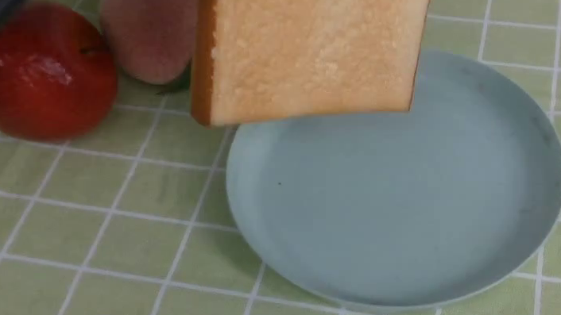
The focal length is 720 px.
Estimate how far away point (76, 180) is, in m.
0.434
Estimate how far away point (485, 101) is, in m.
0.440
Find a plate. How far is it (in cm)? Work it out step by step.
Pixel: (398, 205)
Edges: (255, 252), (554, 130)
Apparent size = √((554 - 255)² + (252 - 130)²) = 323 px
Real size ≈ 18.4 cm
Depth = focal length · real size / apparent size = 720 · 18.4 / 323 = 41.0 cm
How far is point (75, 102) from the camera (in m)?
0.414
